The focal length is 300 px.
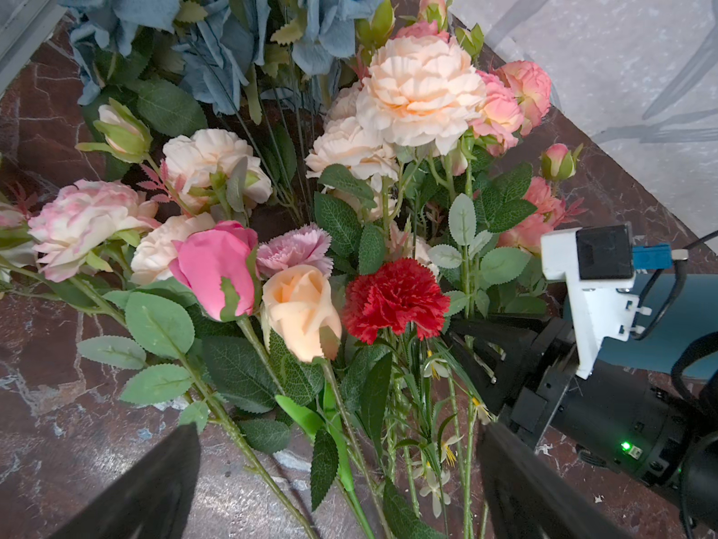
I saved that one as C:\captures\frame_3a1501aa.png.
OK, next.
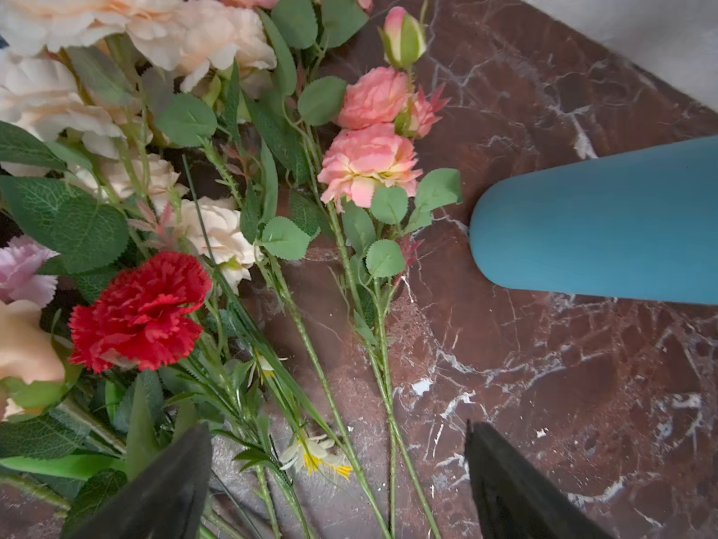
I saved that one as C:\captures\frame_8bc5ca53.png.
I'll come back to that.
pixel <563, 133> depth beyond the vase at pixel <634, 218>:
158 millimeters.
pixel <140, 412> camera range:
178 millimeters.
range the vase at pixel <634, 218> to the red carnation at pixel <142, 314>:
261 millimeters.
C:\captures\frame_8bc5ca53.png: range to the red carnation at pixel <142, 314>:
137 millimeters.
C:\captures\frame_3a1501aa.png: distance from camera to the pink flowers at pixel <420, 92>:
172 millimeters.
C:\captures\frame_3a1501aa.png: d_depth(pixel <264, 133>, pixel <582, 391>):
41 millimeters.
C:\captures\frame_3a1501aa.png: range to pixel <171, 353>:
196 millimeters.
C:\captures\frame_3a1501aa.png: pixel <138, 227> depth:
195 millimeters.
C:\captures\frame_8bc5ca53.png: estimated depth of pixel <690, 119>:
390 millimeters.
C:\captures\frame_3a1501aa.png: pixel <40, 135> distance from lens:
211 millimeters.
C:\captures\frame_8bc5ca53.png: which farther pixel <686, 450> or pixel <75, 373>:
Pixel <686, 450>.
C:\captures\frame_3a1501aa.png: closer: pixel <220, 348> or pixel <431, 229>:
Pixel <220, 348>.
